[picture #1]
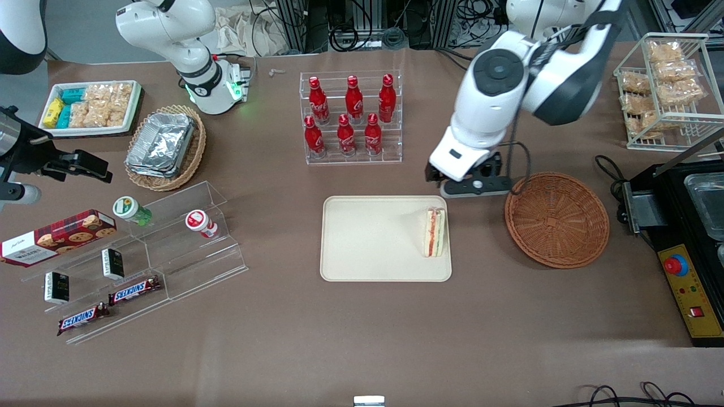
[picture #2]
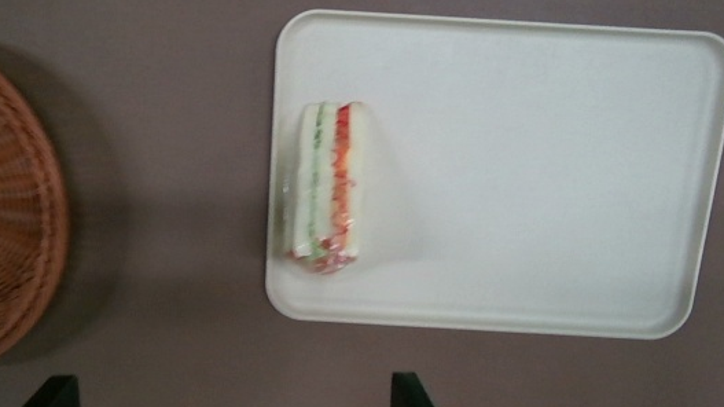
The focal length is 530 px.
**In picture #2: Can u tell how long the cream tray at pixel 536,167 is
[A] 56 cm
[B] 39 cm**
B

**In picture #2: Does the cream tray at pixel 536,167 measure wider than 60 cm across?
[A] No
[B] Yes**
A

